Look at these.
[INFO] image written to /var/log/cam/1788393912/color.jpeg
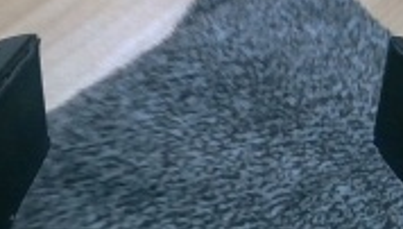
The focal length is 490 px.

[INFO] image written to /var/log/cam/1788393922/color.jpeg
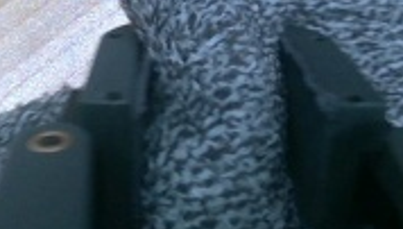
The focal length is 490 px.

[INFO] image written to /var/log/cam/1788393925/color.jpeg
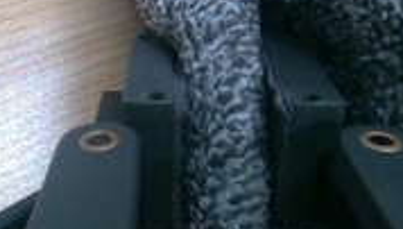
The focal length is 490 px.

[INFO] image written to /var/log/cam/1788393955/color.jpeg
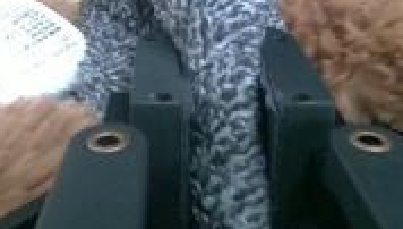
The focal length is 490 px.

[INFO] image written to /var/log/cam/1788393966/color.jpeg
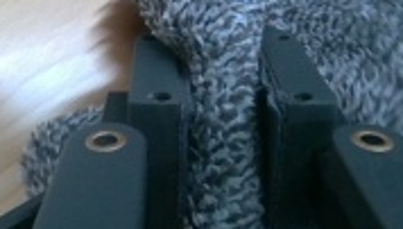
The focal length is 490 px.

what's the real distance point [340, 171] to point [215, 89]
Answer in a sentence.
In the real scene, point [340, 171] and point [215, 89] are separated by 0.028 m, point to point.
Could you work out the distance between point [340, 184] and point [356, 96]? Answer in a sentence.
The actual distance between point [340, 184] and point [356, 96] is close to 0.047 m.
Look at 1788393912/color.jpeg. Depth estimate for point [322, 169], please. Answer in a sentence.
Point [322, 169] sits 0.137 m from the camera.
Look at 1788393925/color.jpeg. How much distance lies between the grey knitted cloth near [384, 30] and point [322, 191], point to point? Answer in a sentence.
The distance from the grey knitted cloth near [384, 30] to point [322, 191] is 0.030 m.
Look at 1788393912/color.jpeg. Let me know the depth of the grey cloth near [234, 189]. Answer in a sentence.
From where the picture was taken, the grey cloth near [234, 189] is about 0.127 m away.
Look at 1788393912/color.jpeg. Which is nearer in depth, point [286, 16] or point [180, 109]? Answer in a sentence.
Comparing point [286, 16] with point [180, 109], the nearer to the camera is point [180, 109].
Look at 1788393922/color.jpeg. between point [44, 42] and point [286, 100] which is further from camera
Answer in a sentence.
Comparing how far point [44, 42] and point [286, 100] are from the camera, the farther is point [44, 42].
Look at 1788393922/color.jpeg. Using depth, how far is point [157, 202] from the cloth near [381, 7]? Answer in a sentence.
The distance from point [157, 202] to the cloth near [381, 7] is 0.069 m.
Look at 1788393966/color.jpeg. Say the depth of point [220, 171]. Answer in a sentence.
Seen from the camera, point [220, 171] lies at a depth of 0.090 m.
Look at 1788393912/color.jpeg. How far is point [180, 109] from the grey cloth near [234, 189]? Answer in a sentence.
The 3D distance between point [180, 109] and the grey cloth near [234, 189] comes to 0.026 m.
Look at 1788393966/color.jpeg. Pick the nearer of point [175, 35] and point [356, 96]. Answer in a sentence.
Comparing how far point [175, 35] and point [356, 96] are from the camera, the nearer is point [175, 35].
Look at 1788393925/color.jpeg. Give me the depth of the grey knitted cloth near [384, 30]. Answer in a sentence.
The camera depth at the grey knitted cloth near [384, 30] is 0.086 m.
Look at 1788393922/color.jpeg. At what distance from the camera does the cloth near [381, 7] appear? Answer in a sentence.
Along the camera's viewing axis, the cloth near [381, 7] is 0.113 m out.
